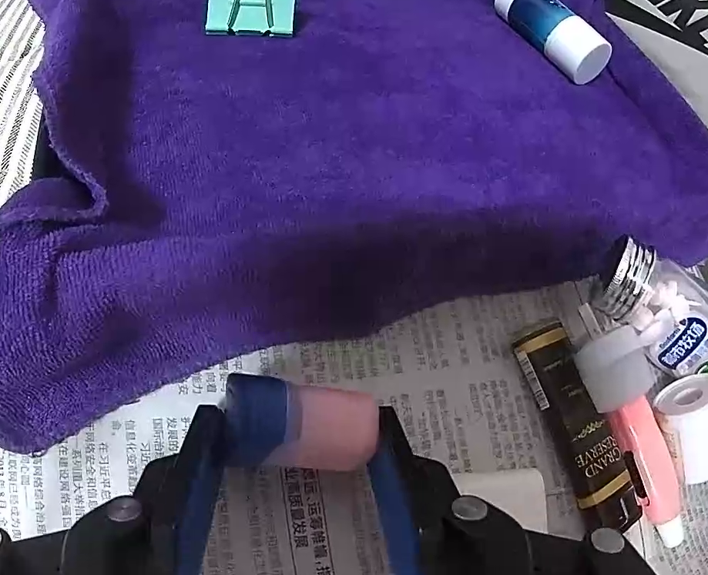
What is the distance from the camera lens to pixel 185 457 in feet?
0.289

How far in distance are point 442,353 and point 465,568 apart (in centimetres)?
8.5

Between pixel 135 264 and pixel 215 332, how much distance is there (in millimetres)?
32

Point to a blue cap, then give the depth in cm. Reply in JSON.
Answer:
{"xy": [303, 420], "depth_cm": 9.7}

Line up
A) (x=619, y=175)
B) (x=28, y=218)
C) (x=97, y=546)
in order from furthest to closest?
1. (x=619, y=175)
2. (x=28, y=218)
3. (x=97, y=546)

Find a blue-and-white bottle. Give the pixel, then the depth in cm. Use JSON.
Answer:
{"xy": [553, 29], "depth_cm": 23.4}

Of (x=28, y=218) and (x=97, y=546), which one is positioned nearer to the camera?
(x=97, y=546)

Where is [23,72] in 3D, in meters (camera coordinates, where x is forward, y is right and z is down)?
(0.169, -0.155, -0.107)

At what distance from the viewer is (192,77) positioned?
0.177m

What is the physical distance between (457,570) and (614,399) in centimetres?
9.1

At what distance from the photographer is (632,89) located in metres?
0.253

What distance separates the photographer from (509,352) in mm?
155

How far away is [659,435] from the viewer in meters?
0.138

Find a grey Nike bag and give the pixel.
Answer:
[688,12]

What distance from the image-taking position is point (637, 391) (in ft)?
0.429

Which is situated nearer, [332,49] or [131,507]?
[131,507]

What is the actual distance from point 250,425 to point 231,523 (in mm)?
38

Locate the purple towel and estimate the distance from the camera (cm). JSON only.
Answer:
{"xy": [341, 135], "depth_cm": 17.7}

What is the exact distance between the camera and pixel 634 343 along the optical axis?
0.130 metres

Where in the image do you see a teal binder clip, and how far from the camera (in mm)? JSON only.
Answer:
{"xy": [254, 6], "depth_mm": 191}

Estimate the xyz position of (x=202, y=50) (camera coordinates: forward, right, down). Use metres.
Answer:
(0.187, -0.066, -0.108)

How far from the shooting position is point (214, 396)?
0.411 ft
